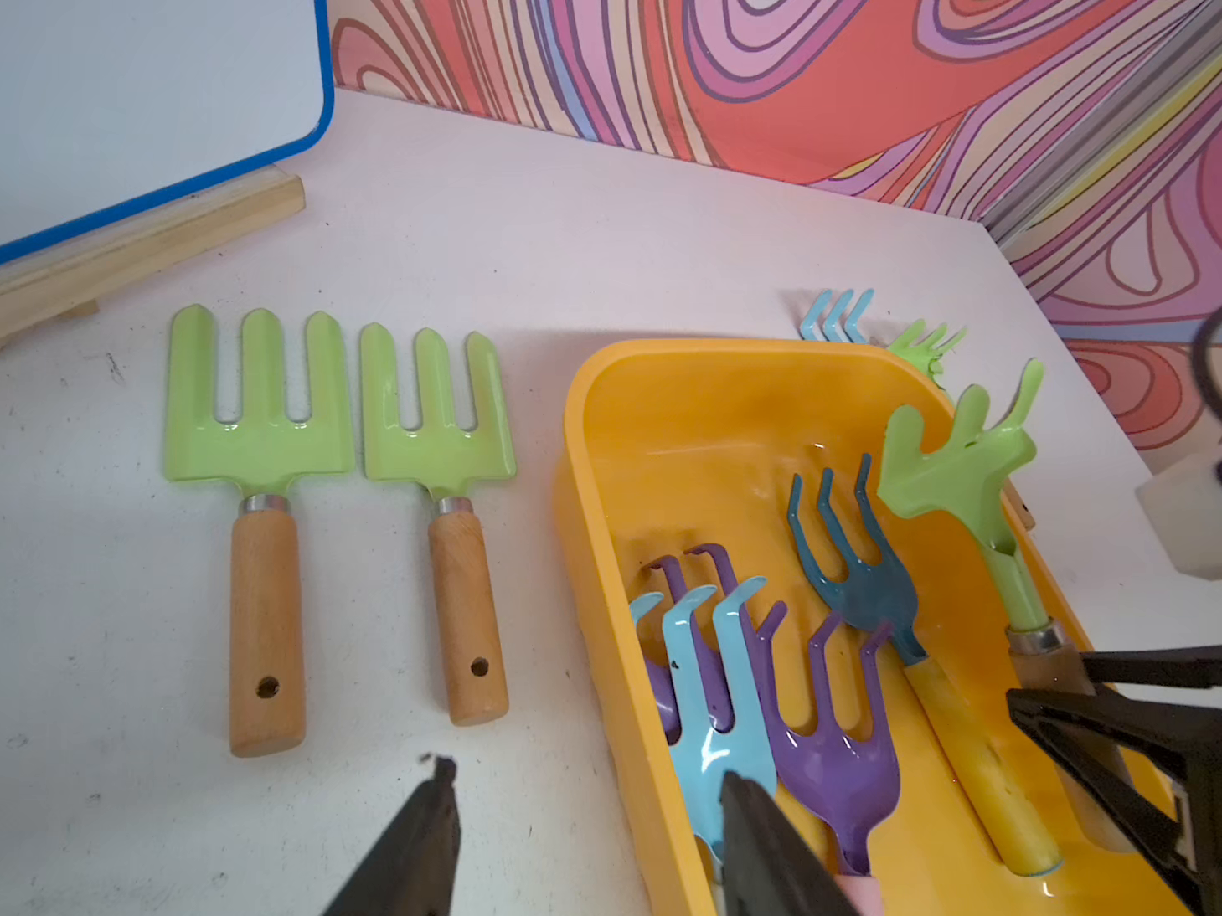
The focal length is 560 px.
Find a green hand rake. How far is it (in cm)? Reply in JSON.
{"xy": [260, 451], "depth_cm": 23.5}
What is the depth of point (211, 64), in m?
0.21
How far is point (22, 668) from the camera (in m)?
0.18
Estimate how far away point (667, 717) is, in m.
0.23
